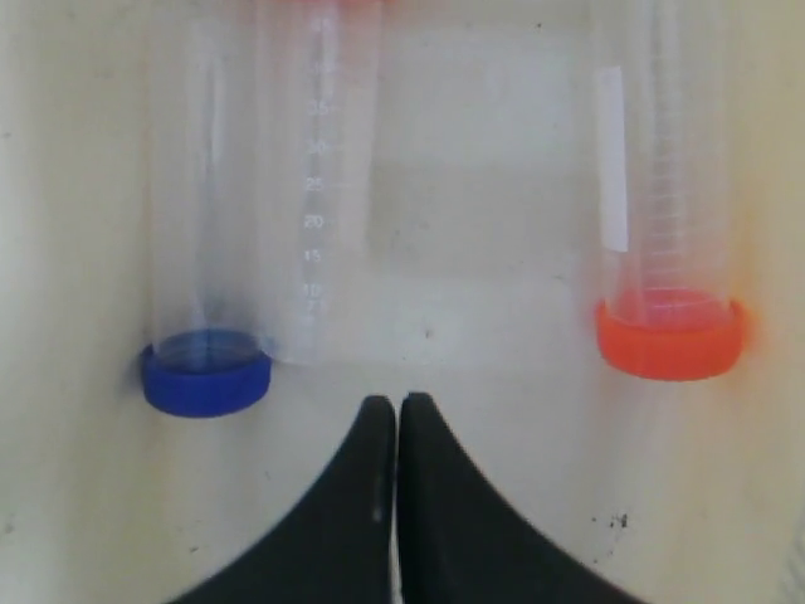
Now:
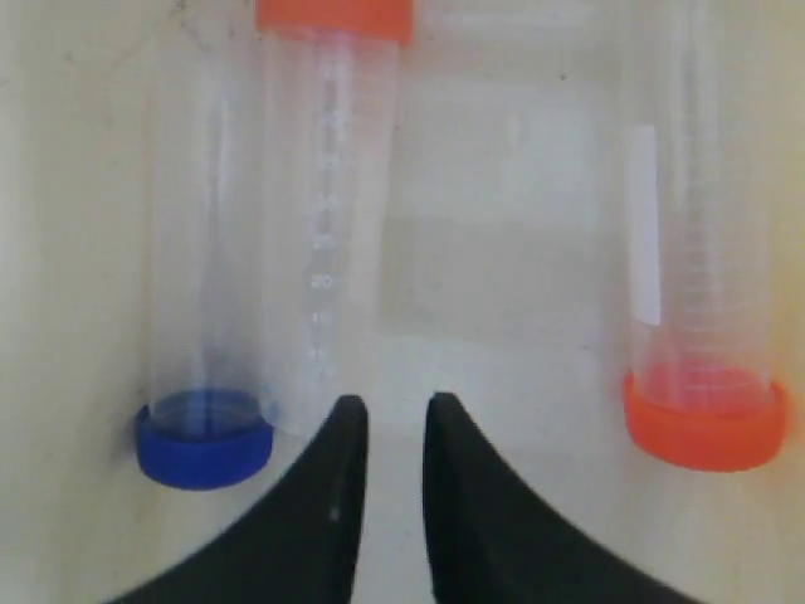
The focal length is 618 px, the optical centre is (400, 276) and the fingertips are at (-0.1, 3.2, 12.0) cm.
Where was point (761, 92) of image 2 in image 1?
[721, 32]
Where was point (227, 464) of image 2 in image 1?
[229, 394]
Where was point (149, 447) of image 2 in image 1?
[154, 381]
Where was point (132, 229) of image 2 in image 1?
[130, 180]
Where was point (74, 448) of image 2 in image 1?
[86, 380]
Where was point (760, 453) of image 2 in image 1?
[719, 363]
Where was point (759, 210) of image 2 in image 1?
[719, 142]
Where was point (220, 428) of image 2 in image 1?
[221, 363]
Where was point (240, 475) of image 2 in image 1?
[243, 403]
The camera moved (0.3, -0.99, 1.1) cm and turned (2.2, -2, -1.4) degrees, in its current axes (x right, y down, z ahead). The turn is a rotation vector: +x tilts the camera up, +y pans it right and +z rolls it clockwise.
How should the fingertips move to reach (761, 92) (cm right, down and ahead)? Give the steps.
Same point in image 1: (721, 32)
Lens distortion: small
Without the rotation = (721, 32) rotated by (-2.2, 2, 1.4) degrees = (750, 63)
Shift in y = 63 - 92 = -29 px
Pixels from centre = 63 - 276 = -213 px
Depth = (focal length * move down - pixels from centre * move ahead) / shift = (618 * (-0.99) - (-213) * 1.1) / (-29) = (-611.82 - (-234.3)) / (-29) = -377.52 / (-29) = 13.0 cm
Right of the camera = (x - centre x) * depth / focal length = (761 - 400) * 13.0 / 618 = 7.6 cm
Down from the camera = (y - centre y) * depth / focal length = (92 - 276) * 13.0 / 618 = -3.9 cm
From the fingertips = (right, down, depth) - fingertips = (7.6, -3.9, 13.0) - (-0.1, 3.2, 12.0) = (7.7, -7.1, 1.0) cm
Is that point where the fingertips would close? no
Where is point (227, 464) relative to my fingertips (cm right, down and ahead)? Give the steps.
Same point in image 1: (229, 394)
Lens distortion: small
Without the rotation = (229, 394) rotated by (-2.2, 2, 1.4) degrees = (248, 414)
Shift in y = 414 - 464 = -50 px
Pixels from centre = 414 - 276 = 138 px
Depth = (focal length * move down - pixels from centre * move ahead) / shift = (618 * (-0.99) - 138 * 1.1) / (-50) = (-611.82 - 151.8) / (-50) = -763.62 / (-50) = 15.3 cm
Right of the camera = (x - centre x) * depth / focal length = (227 - 400) * 15.3 / 618 = -4.3 cm
Down from the camera = (y - centre y) * depth / focal length = (464 - 276) * 15.3 / 618 = 4.7 cm
From the fingertips = (right, down, depth) - fingertips = (-4.3, 4.7, 15.3) - (-0.1, 3.2, 12.0) = (-4.2, 1.5, 3.3) cm
Is that point where the fingertips would close? no
